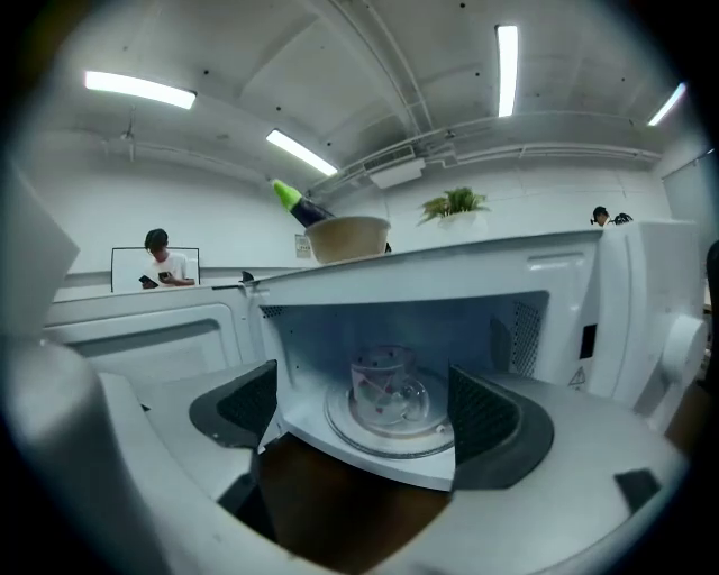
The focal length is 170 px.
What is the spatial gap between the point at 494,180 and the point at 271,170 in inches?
165.33

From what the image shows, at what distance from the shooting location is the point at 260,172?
8.140ft

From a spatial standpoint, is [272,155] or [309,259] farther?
[309,259]

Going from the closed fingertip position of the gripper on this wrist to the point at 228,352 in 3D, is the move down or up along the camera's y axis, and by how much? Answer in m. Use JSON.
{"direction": "down", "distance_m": 0.040}

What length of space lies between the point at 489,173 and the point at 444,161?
952 mm

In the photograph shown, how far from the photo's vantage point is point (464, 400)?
0.10m

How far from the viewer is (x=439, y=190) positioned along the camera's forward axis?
293.0 cm

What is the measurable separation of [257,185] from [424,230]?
11.530 ft

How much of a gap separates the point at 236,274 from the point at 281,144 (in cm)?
220.6

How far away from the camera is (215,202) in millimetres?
2222

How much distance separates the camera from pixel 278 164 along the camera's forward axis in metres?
2.73

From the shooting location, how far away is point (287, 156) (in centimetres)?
259.0

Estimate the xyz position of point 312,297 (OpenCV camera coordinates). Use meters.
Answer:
(-0.052, 0.014, 0.183)

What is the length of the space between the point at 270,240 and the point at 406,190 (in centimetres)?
301.8

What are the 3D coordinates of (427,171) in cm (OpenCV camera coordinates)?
(139.2, -234.0, 300.3)

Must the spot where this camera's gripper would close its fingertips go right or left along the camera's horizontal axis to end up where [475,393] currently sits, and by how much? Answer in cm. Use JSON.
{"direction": "right", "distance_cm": 8.5}

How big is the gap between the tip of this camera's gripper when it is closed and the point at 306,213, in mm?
185

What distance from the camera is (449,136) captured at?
5.970ft

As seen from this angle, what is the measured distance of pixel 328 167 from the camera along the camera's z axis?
246.4cm

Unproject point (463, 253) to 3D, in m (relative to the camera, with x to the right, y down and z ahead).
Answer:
(0.078, -0.023, 0.115)

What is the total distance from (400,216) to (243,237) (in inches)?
123.02

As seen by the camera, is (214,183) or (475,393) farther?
(214,183)

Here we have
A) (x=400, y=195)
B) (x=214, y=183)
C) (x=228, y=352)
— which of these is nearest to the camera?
(x=228, y=352)

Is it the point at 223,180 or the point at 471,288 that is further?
the point at 223,180

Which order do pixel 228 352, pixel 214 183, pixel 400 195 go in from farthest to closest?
pixel 400 195
pixel 214 183
pixel 228 352

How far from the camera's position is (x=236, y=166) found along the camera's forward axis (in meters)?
2.12

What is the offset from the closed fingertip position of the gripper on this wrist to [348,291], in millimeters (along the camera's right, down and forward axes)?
(-4, -46, 55)
